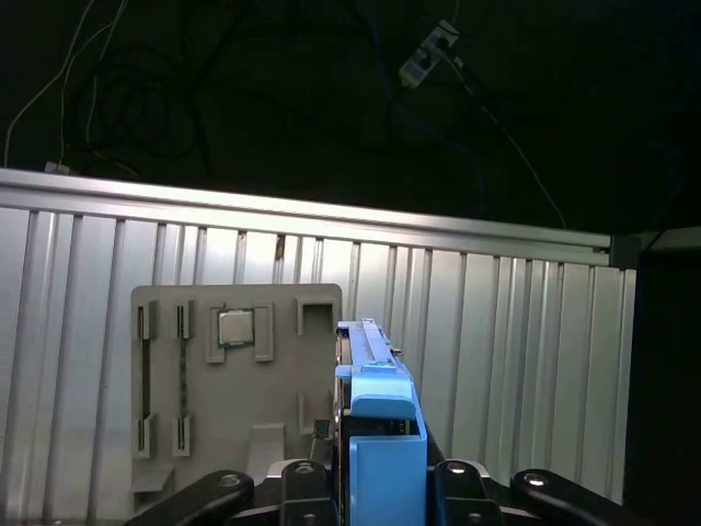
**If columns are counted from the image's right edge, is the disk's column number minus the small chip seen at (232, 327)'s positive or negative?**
negative

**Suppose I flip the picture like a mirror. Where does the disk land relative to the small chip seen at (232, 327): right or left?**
left

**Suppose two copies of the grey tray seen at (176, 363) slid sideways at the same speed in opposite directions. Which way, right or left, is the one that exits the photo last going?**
right

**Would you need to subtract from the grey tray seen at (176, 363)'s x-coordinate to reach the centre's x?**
no

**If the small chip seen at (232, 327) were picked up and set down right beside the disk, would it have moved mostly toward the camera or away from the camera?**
toward the camera

